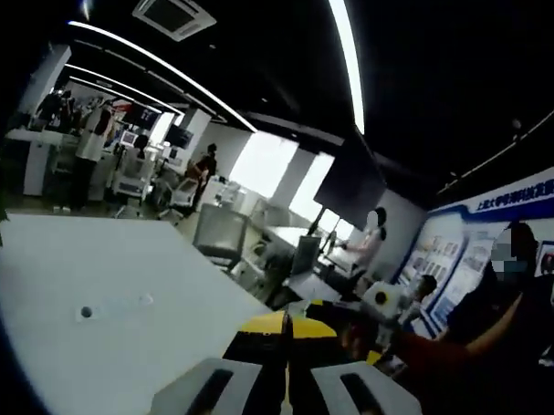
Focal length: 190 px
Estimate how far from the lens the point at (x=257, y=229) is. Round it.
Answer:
Around 4.6 m
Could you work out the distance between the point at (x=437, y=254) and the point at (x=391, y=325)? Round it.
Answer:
Around 2.9 m
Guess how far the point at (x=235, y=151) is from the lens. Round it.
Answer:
Around 5.8 m
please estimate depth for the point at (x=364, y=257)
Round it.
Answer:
Around 2.2 m
